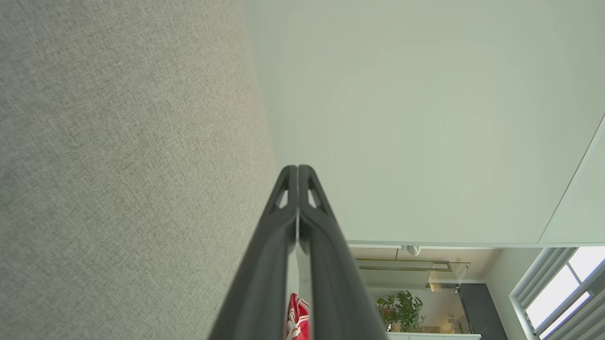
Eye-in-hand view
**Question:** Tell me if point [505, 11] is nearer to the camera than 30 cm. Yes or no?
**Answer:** no

